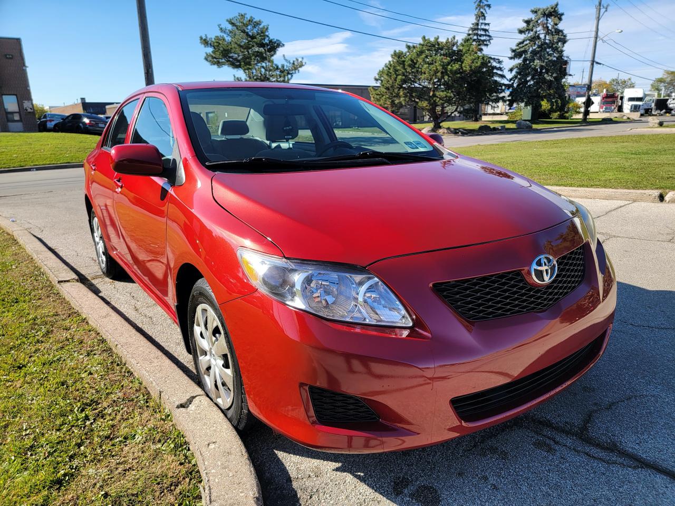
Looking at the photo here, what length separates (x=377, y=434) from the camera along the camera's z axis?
175 cm

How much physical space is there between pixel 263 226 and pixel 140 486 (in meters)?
1.18

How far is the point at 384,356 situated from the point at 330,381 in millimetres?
211

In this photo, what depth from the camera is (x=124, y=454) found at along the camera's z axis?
2182mm

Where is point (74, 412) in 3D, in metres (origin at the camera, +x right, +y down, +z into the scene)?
(-1.36, 0.82, 2.49)

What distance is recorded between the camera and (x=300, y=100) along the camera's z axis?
11.3 ft

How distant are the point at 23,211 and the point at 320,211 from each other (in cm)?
836

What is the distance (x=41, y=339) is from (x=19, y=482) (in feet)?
5.08

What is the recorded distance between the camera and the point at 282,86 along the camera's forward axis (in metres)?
3.57

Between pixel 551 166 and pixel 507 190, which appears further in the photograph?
pixel 551 166

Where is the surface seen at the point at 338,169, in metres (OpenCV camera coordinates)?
(0.00, -0.45, 2.62)

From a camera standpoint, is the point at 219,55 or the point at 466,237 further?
the point at 219,55

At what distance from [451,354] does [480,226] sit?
0.60m

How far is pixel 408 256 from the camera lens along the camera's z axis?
5.97ft

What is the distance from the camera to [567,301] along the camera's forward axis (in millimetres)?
2029

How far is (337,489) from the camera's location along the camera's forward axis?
6.57ft

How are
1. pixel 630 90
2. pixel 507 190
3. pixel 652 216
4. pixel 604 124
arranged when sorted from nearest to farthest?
pixel 507 190
pixel 652 216
pixel 604 124
pixel 630 90

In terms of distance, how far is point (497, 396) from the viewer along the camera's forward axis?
1901 millimetres

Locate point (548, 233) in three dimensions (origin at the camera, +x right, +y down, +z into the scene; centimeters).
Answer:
(92, -8, 212)

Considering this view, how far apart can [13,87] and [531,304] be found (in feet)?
146

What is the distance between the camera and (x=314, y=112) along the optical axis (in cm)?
338

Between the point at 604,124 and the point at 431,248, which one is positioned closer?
the point at 431,248

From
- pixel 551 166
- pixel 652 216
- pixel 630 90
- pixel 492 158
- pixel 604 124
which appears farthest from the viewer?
pixel 630 90
